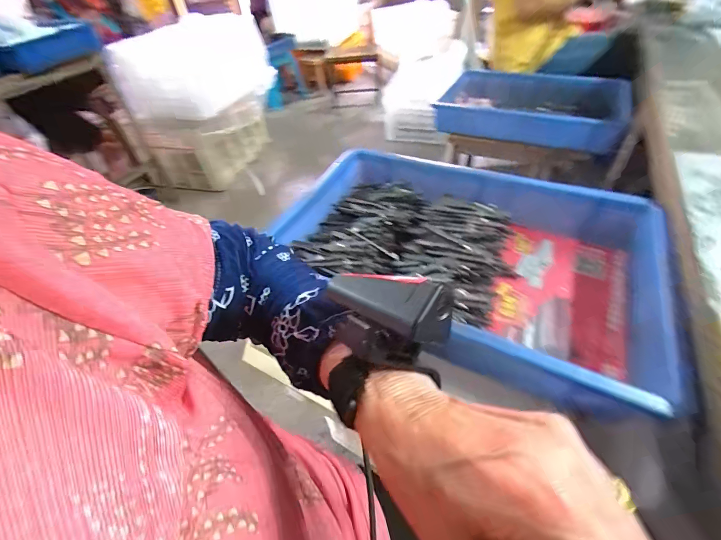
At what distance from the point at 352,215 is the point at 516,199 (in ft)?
0.77

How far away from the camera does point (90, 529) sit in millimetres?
116

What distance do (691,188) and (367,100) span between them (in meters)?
2.15

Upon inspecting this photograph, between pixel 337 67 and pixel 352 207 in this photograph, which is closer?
pixel 352 207

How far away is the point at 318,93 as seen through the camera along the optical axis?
8.178 feet

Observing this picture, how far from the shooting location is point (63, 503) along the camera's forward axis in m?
0.11

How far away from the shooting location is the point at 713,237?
1.066 ft

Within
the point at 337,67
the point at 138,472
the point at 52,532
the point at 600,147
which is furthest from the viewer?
the point at 337,67

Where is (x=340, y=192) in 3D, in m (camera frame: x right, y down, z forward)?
(-0.032, -0.124, 0.542)

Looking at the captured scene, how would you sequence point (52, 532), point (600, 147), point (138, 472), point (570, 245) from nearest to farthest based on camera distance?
point (52, 532), point (138, 472), point (570, 245), point (600, 147)

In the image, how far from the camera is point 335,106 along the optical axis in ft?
7.27

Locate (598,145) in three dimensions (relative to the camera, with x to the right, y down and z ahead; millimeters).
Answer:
(537, -281, 766)

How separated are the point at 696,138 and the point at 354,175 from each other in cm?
46.3

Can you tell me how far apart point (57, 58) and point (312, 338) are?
1642mm

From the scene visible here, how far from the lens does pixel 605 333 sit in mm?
376

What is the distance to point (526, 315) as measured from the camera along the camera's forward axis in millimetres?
400

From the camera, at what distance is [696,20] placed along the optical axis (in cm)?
81.2

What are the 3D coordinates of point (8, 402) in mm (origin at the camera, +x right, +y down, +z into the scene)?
(-108, 41, 104)

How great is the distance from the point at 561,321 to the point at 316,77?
7.888ft

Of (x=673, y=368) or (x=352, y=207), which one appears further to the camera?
(x=352, y=207)

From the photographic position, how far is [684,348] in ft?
0.92

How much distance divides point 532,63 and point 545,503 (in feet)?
4.08

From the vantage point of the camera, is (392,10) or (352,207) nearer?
(352,207)
